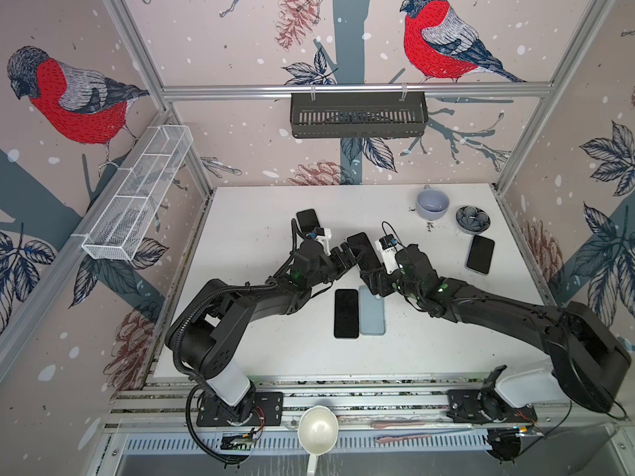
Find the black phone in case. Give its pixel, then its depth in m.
(347, 317), 0.886 m
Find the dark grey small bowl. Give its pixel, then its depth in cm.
(469, 219), 111.4 cm
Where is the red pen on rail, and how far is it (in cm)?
(386, 439), 68.7 cm
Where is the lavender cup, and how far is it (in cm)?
(432, 204), 115.3 cm
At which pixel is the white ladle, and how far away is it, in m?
(318, 426), 0.713 m
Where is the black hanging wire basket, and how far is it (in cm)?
(325, 115), 110.4 cm
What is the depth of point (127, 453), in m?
0.699
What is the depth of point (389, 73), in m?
0.965
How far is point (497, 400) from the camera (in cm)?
65.1
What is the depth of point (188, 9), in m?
0.811
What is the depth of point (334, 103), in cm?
97.9
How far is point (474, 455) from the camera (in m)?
0.688
